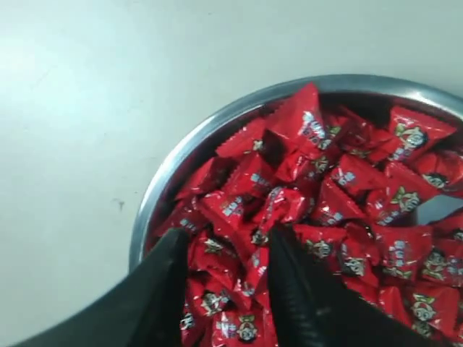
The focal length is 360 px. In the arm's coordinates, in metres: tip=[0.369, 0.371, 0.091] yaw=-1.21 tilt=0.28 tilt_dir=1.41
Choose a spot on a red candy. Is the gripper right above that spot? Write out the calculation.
Red candy: at (406, 247)
Going straight down, the gripper lands at: (261, 186)
Offset right in the picture: about 0.079 m
Offset up in the picture: about -0.030 m
Picture right, in the arm's axes = (cos(yaw), sin(yaw)) = (cos(-1.21), sin(-1.21)) = (0.353, -0.936)
Picture up, in the arm's axes = (-sin(yaw), cos(yaw)) = (0.936, 0.353)
Move = offset right * picture right + offset up * picture up = 0.079 * (0.353, -0.936) + (-0.030) * (0.936, 0.353) = (0.000, -0.085) m
Goal = tip + move = (0.369, 0.371) + (0.000, -0.085) = (0.369, 0.286) m
Length of the move = sqrt(0.000^2 + (-0.085)^2) = 0.085 m
Lined up (within 0.02 m)? 0.085 >= 0.02, so no
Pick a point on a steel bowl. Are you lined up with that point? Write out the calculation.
Steel bowl: at (370, 94)
Going straight down, the gripper lands at: (261, 186)
Offset right in the picture: about 0.050 m
Offset up in the picture: about 0.052 m
Picture right, in the arm's axes = (cos(yaw), sin(yaw)) = (cos(-1.21), sin(-1.21)) = (0.353, -0.936)
Picture up, in the arm's axes = (-sin(yaw), cos(yaw)) = (0.936, 0.353)
Move = offset right * picture right + offset up * picture up = 0.050 * (0.353, -0.936) + 0.052 * (0.936, 0.353) = (0.066, -0.028) m
Goal = tip + move = (0.369, 0.371) + (0.066, -0.028) = (0.435, 0.343) m
Length of the move = sqrt(0.066^2 + (-0.028)^2) = 0.072 m
Lined up (within 0.02 m)? 0.072 >= 0.02, so no
